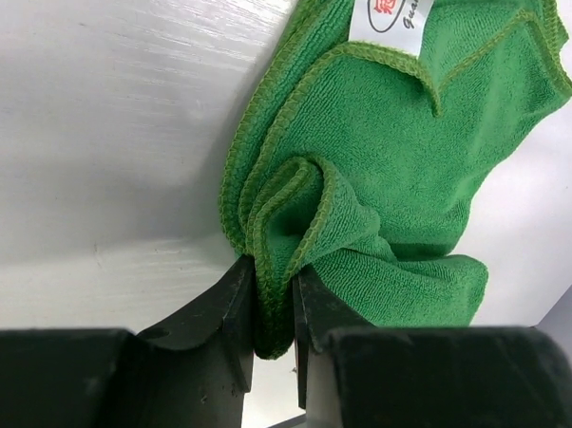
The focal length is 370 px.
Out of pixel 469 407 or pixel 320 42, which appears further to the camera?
pixel 320 42

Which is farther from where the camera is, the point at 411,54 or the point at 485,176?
the point at 485,176

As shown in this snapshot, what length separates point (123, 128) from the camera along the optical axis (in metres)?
0.118

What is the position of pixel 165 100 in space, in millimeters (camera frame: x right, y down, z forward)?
(-39, -36, 120)

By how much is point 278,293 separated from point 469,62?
127mm

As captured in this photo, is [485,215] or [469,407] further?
[485,215]

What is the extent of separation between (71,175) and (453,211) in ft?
0.606

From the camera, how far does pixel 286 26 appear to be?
0.124 meters

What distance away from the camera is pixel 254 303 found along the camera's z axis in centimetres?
11.7

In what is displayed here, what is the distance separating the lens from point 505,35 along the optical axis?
0.161 metres

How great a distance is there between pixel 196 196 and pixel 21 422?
12.0cm

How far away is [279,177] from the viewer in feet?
0.440

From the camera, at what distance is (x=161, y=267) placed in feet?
0.512

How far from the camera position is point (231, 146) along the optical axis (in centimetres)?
13.2

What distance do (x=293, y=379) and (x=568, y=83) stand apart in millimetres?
253

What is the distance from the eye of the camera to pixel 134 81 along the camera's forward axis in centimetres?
11.2

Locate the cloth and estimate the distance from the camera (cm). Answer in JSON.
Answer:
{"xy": [401, 158], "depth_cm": 16.6}

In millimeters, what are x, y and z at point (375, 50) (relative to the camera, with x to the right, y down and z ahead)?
(31, -56, 128)
